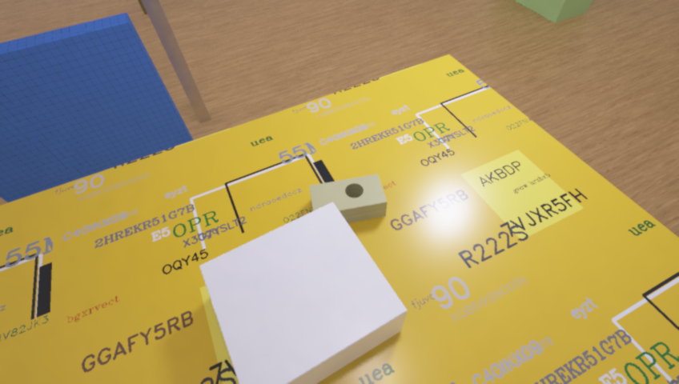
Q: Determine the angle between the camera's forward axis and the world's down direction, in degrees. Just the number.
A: 37
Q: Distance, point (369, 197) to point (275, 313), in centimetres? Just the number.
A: 19.6
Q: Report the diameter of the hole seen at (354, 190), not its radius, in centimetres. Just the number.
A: 2.5
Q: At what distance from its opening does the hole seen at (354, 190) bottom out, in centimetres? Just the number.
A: 3.0
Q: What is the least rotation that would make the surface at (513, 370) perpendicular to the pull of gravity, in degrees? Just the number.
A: 0
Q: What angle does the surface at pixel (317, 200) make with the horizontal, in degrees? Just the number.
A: 0
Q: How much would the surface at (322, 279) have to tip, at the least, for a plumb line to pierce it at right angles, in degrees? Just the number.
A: 0
